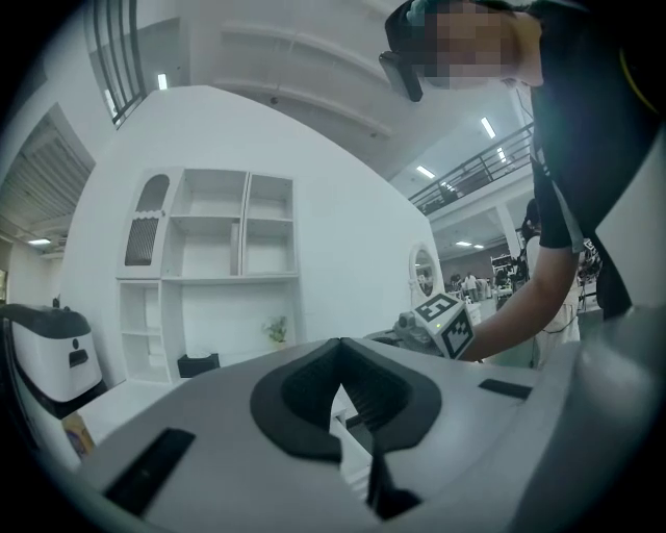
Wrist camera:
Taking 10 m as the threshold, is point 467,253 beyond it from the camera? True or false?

False.

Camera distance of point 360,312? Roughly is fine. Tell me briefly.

Looks like 1.2 m.

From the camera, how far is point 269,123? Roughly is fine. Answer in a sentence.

The camera is 1.3 m from point 269,123.

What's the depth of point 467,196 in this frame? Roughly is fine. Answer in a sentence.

The depth is 3.5 m.

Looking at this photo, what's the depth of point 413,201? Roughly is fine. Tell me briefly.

Close to 5.1 m.

